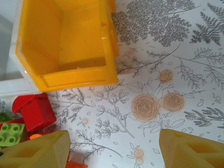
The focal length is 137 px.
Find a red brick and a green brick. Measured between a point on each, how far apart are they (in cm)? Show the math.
Red brick: at (35, 110), depth ≈ 20.8 cm
Green brick: at (12, 132), depth ≈ 19.8 cm
Gap across the image ≈ 4.2 cm
Depth gap = 20.8 − 19.8 = 1.0 cm
Distance = √(gap across the image² + depth gap²) = √(4.2² + 1.0²) = 4.3 cm
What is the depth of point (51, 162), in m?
0.069
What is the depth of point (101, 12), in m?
0.165
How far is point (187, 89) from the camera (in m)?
0.194
